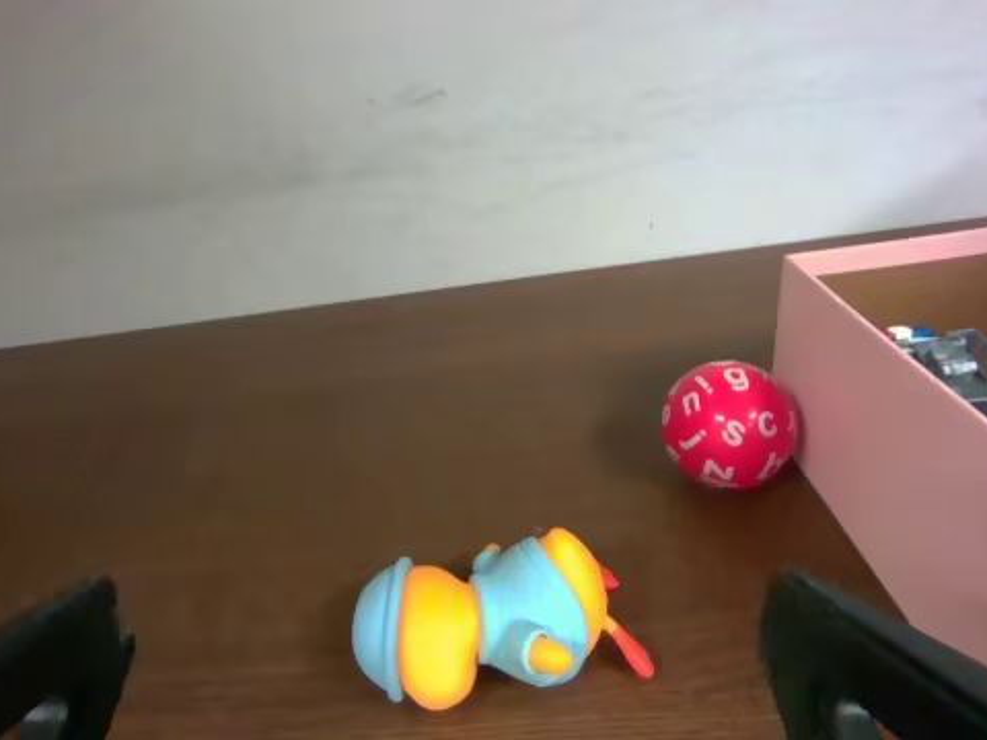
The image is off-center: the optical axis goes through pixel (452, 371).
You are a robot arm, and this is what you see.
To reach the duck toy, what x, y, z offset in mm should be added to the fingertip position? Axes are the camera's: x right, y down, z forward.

26, 59, 153

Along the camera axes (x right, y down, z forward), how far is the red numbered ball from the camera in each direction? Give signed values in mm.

132, 18, 318

